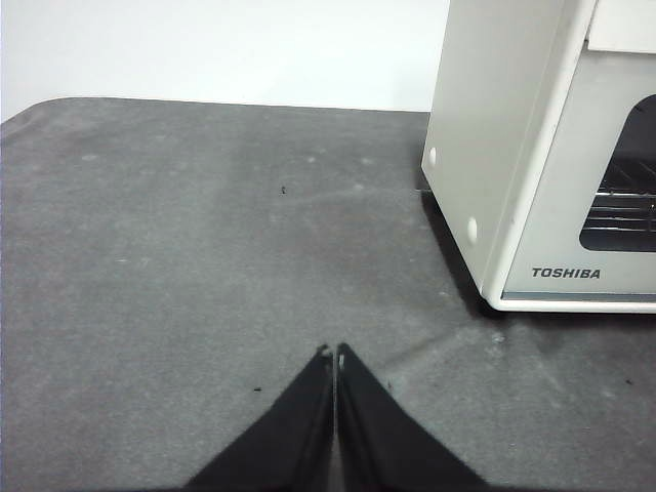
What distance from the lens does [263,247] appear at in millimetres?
377

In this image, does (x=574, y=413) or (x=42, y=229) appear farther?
(x=42, y=229)

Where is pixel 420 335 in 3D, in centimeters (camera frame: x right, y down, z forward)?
(5.5, 5.8, 30.0)

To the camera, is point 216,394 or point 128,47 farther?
point 128,47

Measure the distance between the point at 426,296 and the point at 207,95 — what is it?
0.504 m

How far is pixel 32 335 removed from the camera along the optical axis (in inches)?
11.13

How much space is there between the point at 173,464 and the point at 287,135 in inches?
17.57

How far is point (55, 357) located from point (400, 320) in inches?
8.23

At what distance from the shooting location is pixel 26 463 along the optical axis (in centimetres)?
21.5

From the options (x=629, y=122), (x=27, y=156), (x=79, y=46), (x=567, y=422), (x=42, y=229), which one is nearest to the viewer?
(x=629, y=122)

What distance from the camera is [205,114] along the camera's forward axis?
0.646 meters

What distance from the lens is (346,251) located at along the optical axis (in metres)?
0.378

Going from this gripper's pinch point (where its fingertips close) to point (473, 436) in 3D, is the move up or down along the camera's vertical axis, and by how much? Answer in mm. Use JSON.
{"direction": "down", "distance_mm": 68}

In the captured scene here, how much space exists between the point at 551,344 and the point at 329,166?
0.306 metres

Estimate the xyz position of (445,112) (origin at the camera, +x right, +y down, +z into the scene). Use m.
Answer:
(0.088, -0.108, 0.374)

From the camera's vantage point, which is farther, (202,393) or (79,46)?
(79,46)

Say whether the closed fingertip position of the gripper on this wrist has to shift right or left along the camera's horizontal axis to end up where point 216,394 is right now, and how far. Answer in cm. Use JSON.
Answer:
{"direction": "left", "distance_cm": 6.6}

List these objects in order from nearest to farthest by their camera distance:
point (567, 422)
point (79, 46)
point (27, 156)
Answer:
point (567, 422), point (27, 156), point (79, 46)

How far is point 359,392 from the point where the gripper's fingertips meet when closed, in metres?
0.031

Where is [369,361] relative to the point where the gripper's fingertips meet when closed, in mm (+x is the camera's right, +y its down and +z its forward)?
(19, 39, 156)

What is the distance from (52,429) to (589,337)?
0.317m

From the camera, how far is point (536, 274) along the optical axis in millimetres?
273

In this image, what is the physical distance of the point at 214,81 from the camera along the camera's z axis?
2.213 feet

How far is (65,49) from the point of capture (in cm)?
63.9

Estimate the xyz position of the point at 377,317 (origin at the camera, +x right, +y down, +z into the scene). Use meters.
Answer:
(0.028, 0.048, 0.313)

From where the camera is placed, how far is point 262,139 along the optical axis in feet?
1.895

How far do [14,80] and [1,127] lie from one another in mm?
136
